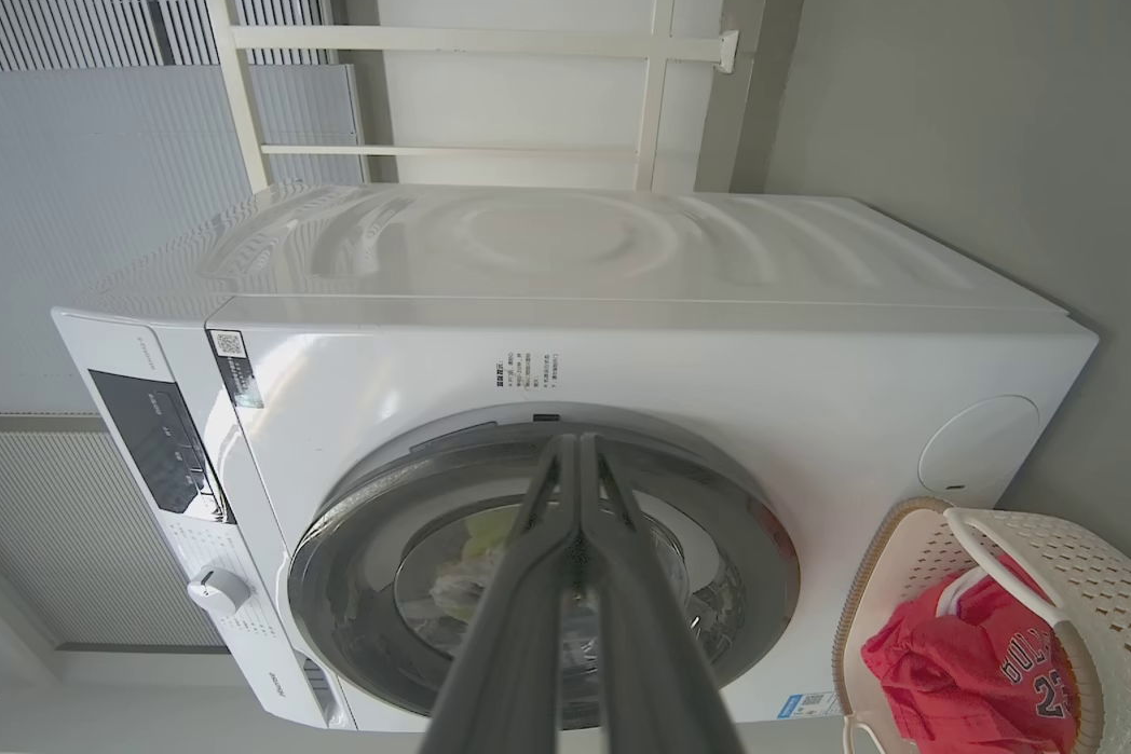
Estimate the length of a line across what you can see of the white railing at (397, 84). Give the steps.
True span ≈ 72.1 cm
Endpoints: (225, 84), (663, 84)
Span in pixels = 663 − 225 = 438 px
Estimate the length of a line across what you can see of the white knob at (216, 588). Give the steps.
True span ≈ 4.9 cm
Endpoints: (198, 574), (239, 607)
Span in pixels = √((239 − 198)² + (607 − 574)²) = 53 px
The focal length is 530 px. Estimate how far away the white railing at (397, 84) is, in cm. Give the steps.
Distance = focal length × true span ÷ span in pixels = 530 × 72.1 ÷ 438 = 87.2 cm
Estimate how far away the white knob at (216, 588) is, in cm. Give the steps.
Distance = focal length × true span ÷ span in pixels = 530 × 4.9 ÷ 53 = 49.0 cm
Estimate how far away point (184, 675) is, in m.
1.578
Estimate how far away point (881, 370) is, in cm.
37.2
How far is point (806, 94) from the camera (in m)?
0.787
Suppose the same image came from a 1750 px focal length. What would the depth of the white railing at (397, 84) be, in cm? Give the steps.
Distance = focal length × true span ÷ span in pixels = 1750 × 72.1 ÷ 438 = 288.1 cm
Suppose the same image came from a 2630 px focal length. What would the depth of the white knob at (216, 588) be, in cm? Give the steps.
Distance = focal length × true span ÷ span in pixels = 2630 × 4.9 ÷ 53 = 243.2 cm
